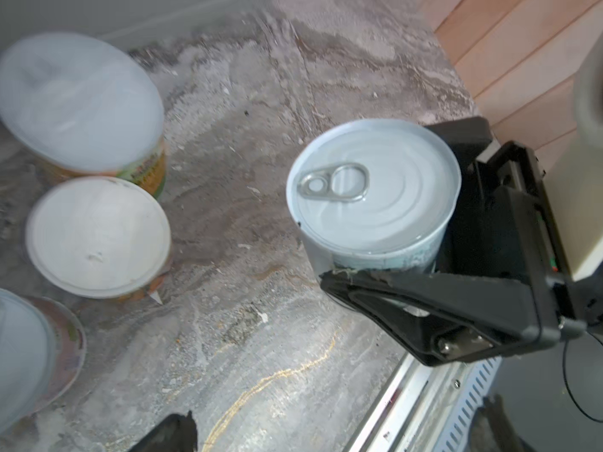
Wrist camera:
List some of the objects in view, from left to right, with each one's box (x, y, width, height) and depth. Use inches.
- paper cup with lid: [26, 177, 145, 122]; 6.3 in
- paper cup with lid: [286, 119, 175, 157]; 5.0 in

